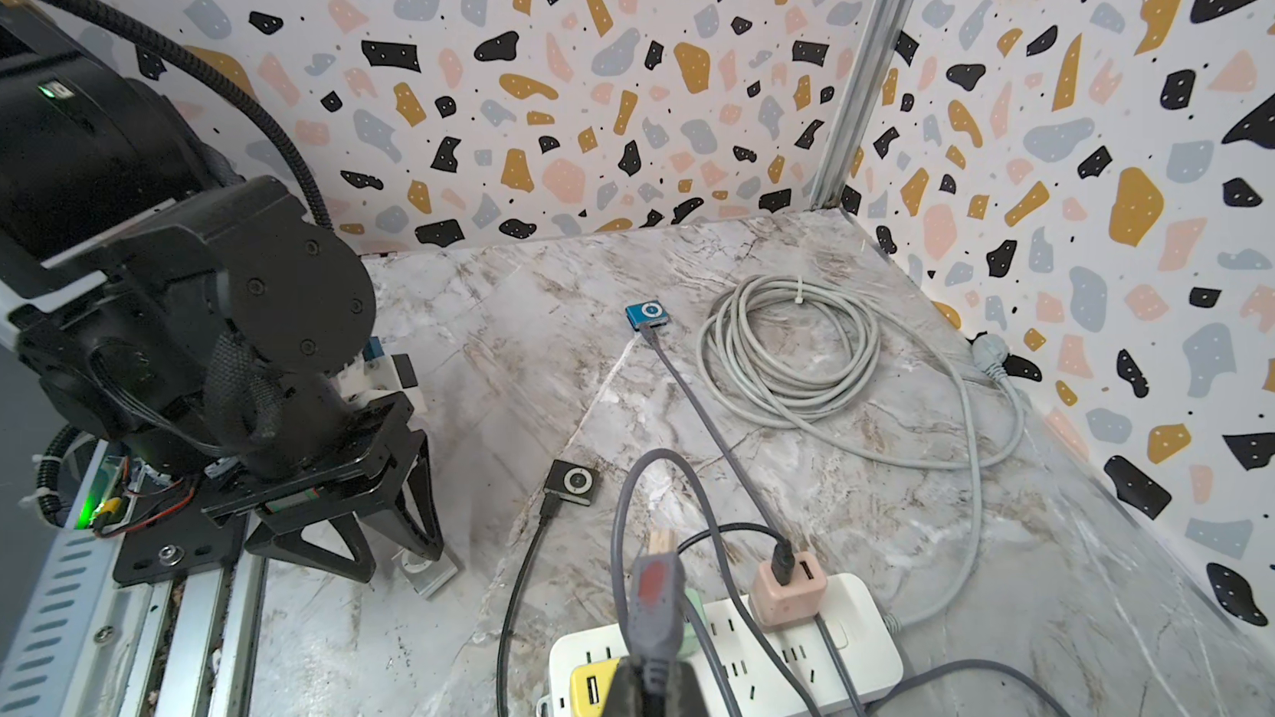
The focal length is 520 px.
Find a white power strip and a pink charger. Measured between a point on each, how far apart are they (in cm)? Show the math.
White power strip: at (861, 657), depth ≈ 33.9 cm
Pink charger: at (789, 590), depth ≈ 31.2 cm
Difference across the image ≈ 7.5 cm
Depth difference = 33.9 - 31.2 = 2.7 cm
Total distance = √(difference across the image² + depth difference²) = √(7.5² + 2.7²) = 8.0 cm
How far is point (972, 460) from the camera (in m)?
0.477
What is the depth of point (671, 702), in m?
0.083
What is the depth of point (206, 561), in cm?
35.6
